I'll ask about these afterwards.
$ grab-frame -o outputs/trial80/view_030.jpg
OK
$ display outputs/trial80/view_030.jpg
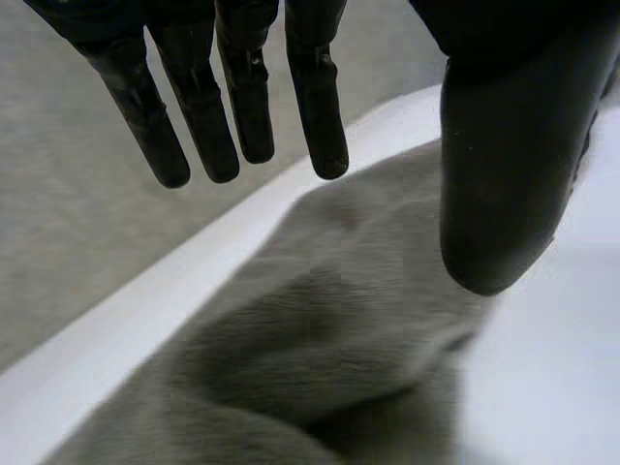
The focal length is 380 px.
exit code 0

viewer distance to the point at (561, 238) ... 0.233 metres.
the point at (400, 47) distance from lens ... 1.042 metres.
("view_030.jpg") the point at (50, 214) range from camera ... 0.555 metres.
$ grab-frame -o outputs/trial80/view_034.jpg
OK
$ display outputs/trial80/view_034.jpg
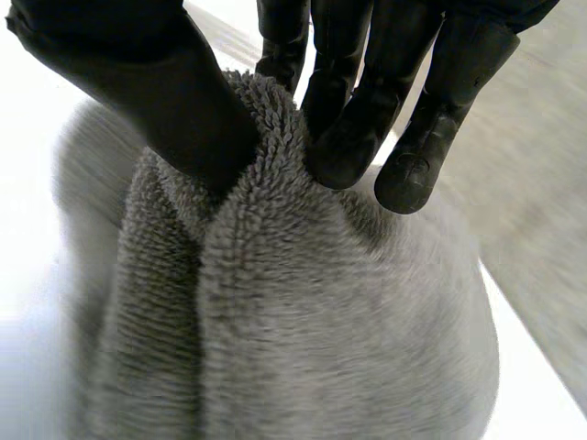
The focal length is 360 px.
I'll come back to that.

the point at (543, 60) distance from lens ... 0.586 metres.
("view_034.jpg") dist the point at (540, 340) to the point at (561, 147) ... 0.302 metres.
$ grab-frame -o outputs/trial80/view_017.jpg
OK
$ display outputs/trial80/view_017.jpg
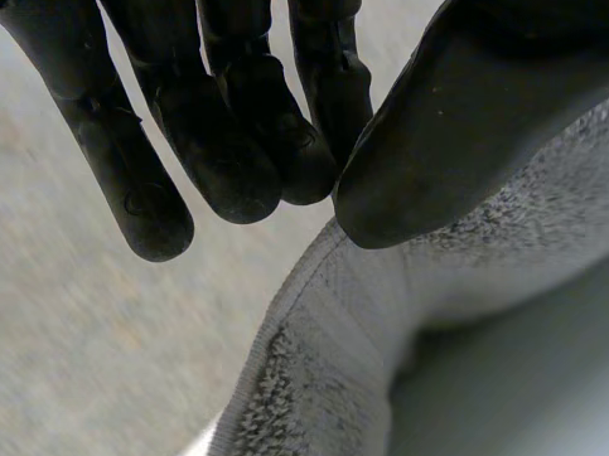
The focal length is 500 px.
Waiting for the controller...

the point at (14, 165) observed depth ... 0.553 metres.
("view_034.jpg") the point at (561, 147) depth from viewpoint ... 0.557 metres.
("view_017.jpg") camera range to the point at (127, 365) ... 0.574 metres.
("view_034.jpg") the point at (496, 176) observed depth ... 0.618 metres.
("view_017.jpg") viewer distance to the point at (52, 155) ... 0.568 metres.
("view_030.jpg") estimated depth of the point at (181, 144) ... 0.674 metres.
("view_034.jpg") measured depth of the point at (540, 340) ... 0.550 metres.
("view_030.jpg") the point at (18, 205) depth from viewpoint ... 0.531 metres.
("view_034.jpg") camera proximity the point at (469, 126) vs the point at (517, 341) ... The point at (517, 341).
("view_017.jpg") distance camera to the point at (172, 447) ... 0.581 metres.
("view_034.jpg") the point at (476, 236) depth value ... 0.630 metres.
